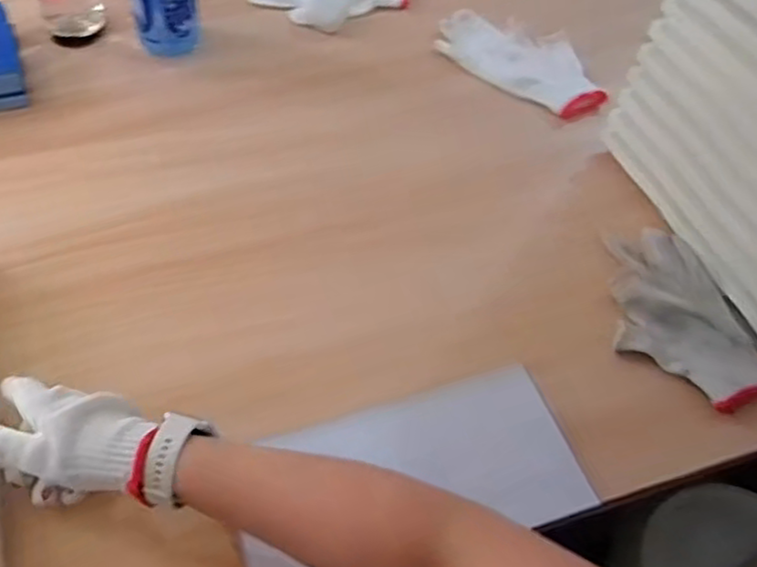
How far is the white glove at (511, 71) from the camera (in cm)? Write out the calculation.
Opposite edges: (441, 21), (608, 99)
Actual span ~ 21.2 cm
Span in pixels = sqrt((608 - 441)**2 + (99 - 21)**2) = 184 px
Focal length ~ 700 px
Distance from the camera = focal length * actual span / span in pixels = 700 * 21.2 / 184 = 80.7 cm
